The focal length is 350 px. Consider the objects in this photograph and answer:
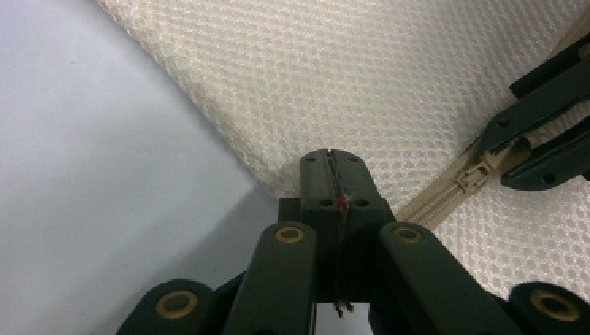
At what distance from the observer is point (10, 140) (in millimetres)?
106

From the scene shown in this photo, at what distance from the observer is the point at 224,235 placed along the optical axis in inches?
4.22

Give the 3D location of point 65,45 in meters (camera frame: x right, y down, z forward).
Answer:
(-0.078, -0.041, 0.116)

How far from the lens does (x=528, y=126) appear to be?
0.111m

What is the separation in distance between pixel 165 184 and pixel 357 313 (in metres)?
0.072

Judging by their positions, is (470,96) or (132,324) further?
(470,96)

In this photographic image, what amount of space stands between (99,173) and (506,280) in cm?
13.2

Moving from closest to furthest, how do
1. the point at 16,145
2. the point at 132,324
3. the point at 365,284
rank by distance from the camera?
1. the point at 132,324
2. the point at 365,284
3. the point at 16,145

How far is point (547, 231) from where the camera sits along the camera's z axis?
0.120 meters

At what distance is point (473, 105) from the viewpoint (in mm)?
129

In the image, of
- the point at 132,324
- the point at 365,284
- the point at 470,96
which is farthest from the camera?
the point at 470,96

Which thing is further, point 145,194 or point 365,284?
point 145,194

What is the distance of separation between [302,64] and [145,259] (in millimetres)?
83

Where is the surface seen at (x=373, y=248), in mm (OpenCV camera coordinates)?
(17, 17, 72)

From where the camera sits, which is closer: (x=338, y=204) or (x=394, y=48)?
(x=338, y=204)

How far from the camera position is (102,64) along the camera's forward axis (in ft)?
0.382

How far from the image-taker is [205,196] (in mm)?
110

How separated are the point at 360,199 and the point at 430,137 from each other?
2.37 inches

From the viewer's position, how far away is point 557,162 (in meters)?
0.107

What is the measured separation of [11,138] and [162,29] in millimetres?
58

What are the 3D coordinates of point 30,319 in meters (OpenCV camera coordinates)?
(-0.072, 0.042, 0.094)

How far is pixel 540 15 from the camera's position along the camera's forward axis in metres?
0.146

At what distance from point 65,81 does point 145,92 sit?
0.083 ft
